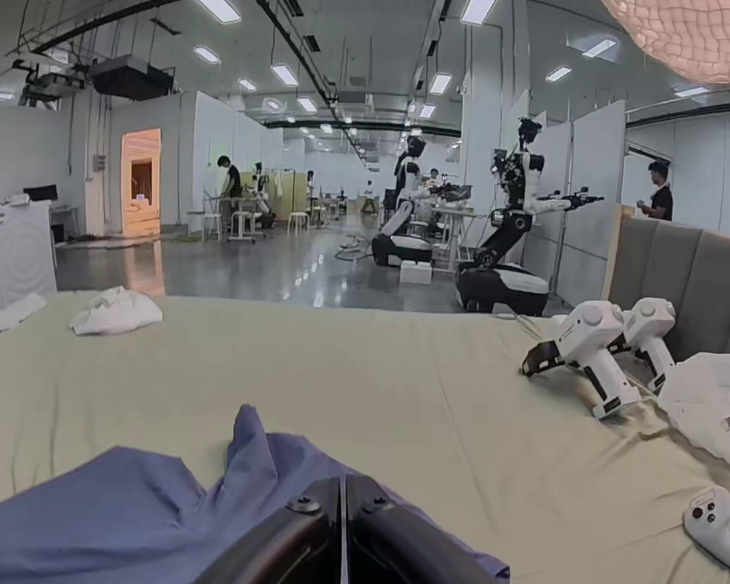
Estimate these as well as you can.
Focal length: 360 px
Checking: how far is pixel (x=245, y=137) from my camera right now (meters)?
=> Roughly 6.85 metres
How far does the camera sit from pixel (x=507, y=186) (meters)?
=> Roughly 2.52 metres
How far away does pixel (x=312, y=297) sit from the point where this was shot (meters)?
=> Roughly 2.91 metres
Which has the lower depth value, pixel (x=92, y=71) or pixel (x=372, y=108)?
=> Pixel (x=92, y=71)
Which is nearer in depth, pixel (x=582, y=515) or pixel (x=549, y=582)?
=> Pixel (x=549, y=582)
